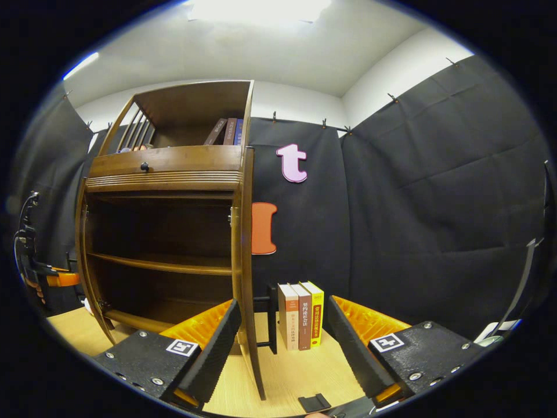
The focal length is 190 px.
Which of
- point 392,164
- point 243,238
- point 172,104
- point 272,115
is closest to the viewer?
point 243,238

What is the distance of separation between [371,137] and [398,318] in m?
1.23

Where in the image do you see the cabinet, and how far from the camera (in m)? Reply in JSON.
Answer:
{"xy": [163, 232], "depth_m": 0.753}

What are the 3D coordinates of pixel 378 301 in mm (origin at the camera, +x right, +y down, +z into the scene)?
(550, 574, 800)

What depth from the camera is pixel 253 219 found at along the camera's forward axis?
101.6 centimetres

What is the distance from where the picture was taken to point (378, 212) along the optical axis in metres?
0.95

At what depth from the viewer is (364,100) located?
168.0cm

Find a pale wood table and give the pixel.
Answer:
(290, 377)

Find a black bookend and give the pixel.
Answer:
[271, 319]

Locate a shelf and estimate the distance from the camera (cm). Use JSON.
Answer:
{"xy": [163, 265], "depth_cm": 43.9}

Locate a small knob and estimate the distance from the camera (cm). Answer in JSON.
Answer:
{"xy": [144, 168], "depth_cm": 42.1}

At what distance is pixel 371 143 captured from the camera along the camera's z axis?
3.405 ft

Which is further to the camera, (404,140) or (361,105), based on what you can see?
(361,105)

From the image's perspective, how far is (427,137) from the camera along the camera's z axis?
0.61 metres

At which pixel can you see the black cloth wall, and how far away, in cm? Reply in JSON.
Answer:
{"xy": [429, 204], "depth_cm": 61.8}

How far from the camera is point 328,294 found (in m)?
1.02

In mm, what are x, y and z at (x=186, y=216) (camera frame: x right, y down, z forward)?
(-428, 36, 788)

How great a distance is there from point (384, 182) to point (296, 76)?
212.9 centimetres

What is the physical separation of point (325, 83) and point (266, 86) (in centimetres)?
82.3

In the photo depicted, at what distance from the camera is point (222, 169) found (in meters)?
0.48

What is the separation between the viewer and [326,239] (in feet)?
3.55

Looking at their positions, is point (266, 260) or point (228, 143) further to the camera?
point (266, 260)

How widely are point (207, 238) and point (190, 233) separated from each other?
0.09 metres
